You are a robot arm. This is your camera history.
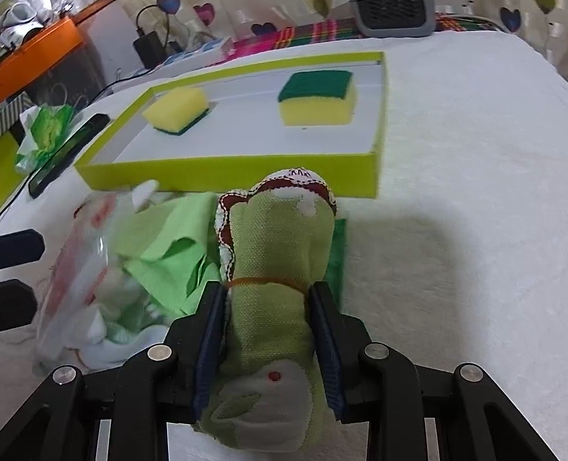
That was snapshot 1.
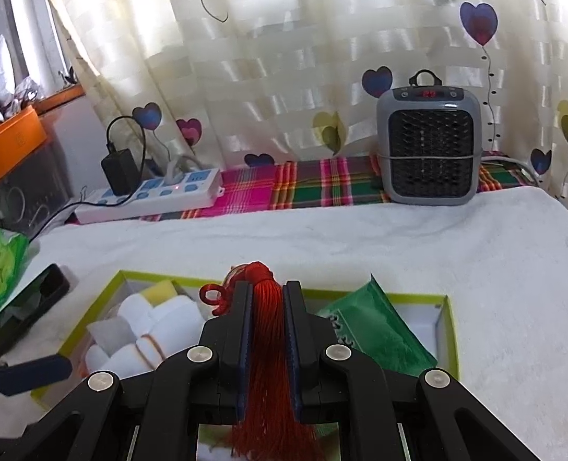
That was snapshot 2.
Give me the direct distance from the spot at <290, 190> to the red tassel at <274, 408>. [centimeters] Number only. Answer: 35.6
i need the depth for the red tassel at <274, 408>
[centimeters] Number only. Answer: 10.1
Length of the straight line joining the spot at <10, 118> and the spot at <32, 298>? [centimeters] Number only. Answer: 31.9
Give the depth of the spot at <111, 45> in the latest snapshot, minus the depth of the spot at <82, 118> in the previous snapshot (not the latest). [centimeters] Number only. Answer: -12.1
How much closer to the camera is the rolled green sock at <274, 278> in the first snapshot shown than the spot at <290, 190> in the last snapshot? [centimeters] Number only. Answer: 32.7
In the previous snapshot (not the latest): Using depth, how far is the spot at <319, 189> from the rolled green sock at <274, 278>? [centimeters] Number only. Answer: 3.8
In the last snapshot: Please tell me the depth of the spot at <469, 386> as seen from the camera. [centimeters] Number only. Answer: 17.0
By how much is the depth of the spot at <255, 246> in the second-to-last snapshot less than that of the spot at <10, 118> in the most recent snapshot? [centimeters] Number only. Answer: 24.9
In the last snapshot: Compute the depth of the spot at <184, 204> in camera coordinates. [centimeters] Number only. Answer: 43.2
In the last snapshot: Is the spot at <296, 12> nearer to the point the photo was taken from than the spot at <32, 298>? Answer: No.
